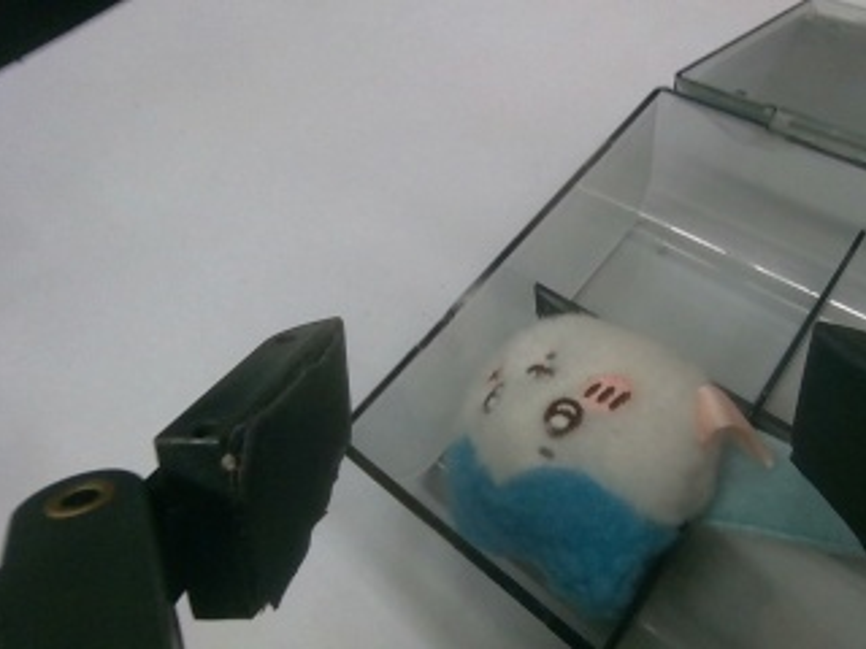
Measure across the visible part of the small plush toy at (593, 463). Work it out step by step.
Real size ≈ 5.0 cm
Edges: (493, 361), (672, 543)
Apparent size = sqrt((672 - 493)^2 + (543 - 361)^2) = 255 px
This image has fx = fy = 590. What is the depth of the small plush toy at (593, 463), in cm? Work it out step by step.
Distance from the camera = focal length * real size / apparent size = 590 * 5.0 / 255 = 11.6 cm
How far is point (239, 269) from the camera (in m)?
0.200
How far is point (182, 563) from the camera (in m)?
0.064
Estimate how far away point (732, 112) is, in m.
0.150
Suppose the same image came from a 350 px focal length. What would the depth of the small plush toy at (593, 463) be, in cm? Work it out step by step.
Distance from the camera = focal length * real size / apparent size = 350 * 5.0 / 255 = 6.9 cm
